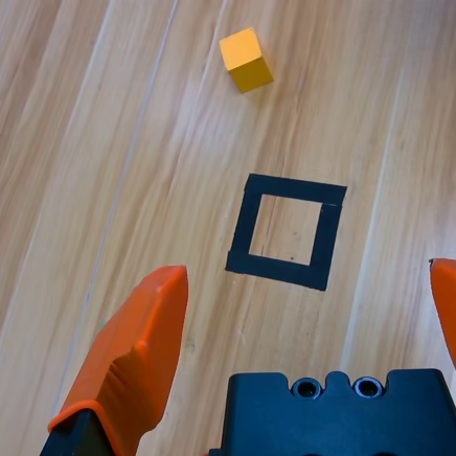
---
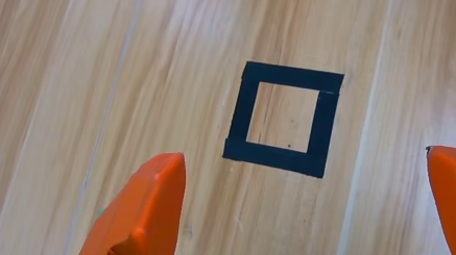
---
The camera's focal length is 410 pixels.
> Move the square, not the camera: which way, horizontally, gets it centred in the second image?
left
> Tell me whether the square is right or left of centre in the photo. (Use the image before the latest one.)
right
